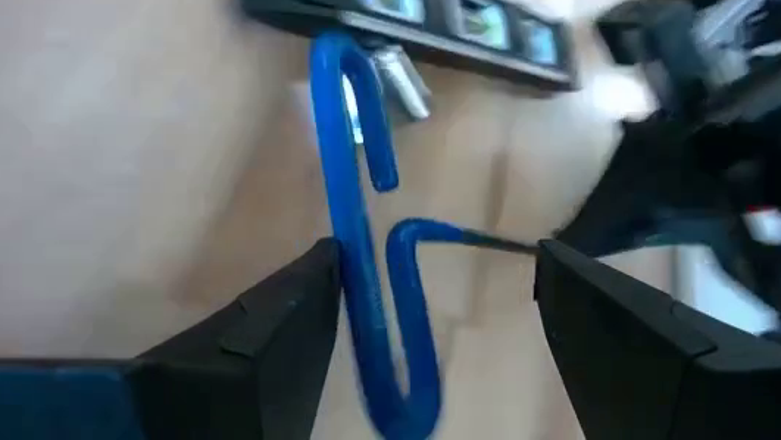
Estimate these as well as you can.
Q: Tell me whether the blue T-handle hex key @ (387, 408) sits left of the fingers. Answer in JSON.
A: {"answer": true}
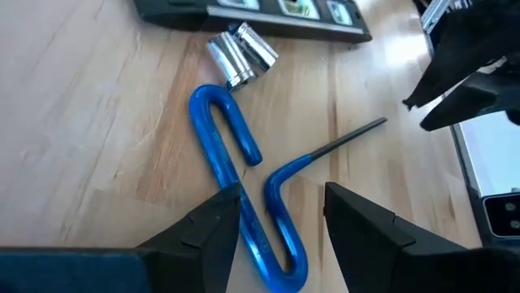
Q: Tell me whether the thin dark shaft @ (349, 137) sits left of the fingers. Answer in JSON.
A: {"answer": false}
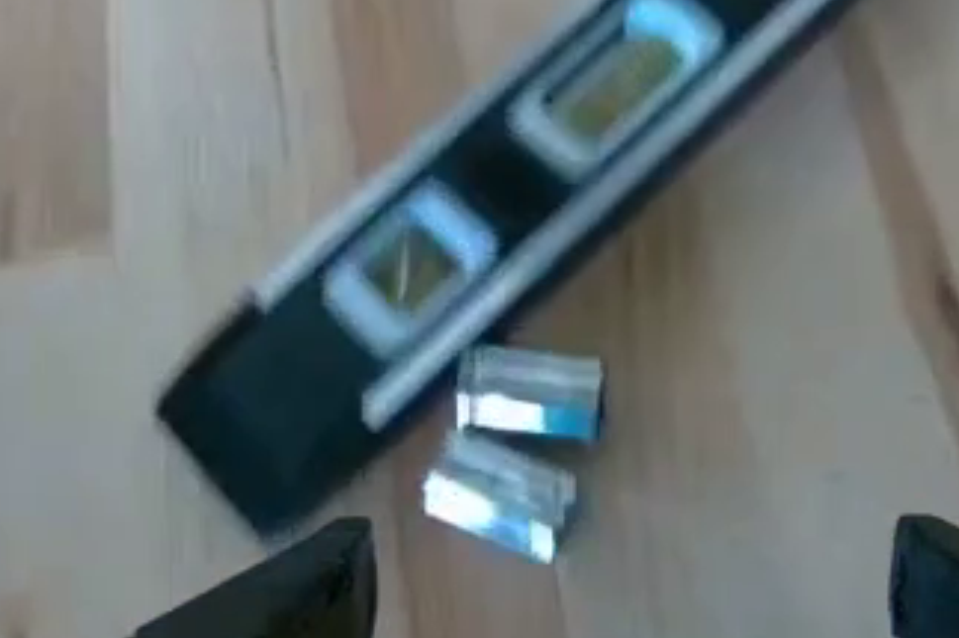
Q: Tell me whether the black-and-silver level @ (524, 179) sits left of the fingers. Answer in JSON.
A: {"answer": true}
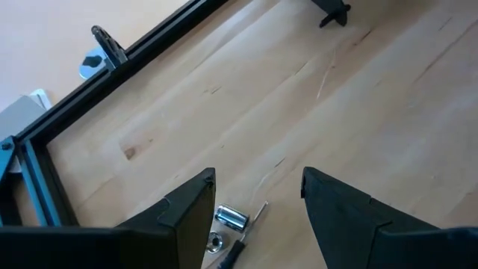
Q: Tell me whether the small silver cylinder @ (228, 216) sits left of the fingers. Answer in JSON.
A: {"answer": true}
